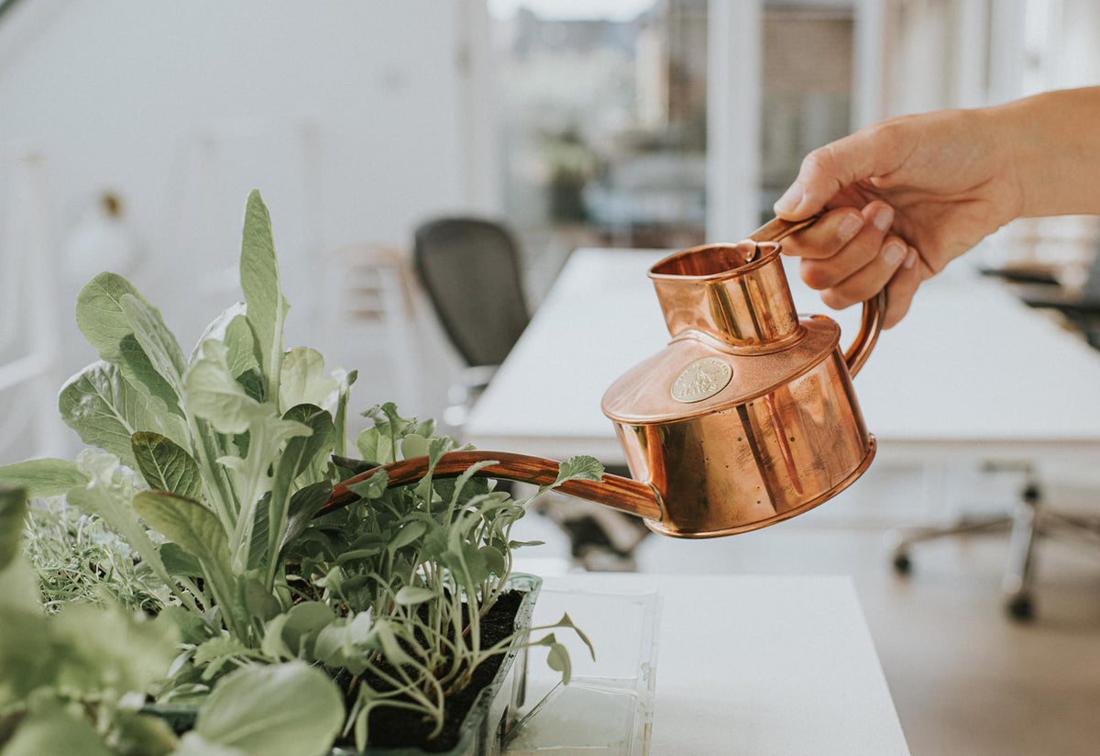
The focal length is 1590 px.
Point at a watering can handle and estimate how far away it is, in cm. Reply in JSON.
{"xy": [869, 305], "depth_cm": 86.0}
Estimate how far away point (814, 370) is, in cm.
72.2
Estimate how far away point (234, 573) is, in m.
0.673
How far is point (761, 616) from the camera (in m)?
0.938
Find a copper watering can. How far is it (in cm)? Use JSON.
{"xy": [719, 402], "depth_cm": 70.7}
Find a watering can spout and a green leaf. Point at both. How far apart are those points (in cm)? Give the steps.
Watering can spout: pixel (512, 471), depth ≈ 71.7 cm
Green leaf: pixel (263, 291), depth ≈ 68.1 cm
Offset across the image ≈ 13.3 cm
Depth offset = 71.7 - 68.1 = 3.6 cm
Distance = sqrt(offset across the image^2 + depth offset^2) = sqrt(13.3^2 + 3.6^2) = 13.8 cm
